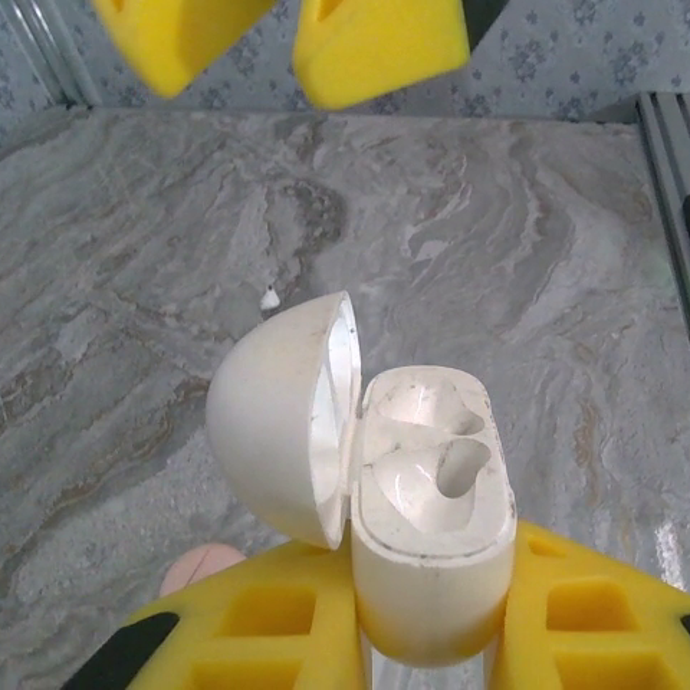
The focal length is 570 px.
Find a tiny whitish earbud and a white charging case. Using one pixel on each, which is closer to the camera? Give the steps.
Tiny whitish earbud: at (270, 299), depth ≈ 45.6 cm
White charging case: at (427, 518), depth ≈ 6.9 cm
Comparison: 6.9 < 45.6
Closer to the camera: white charging case
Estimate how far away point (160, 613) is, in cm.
6.3
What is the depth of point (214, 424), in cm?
6.7
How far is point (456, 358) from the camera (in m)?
0.414
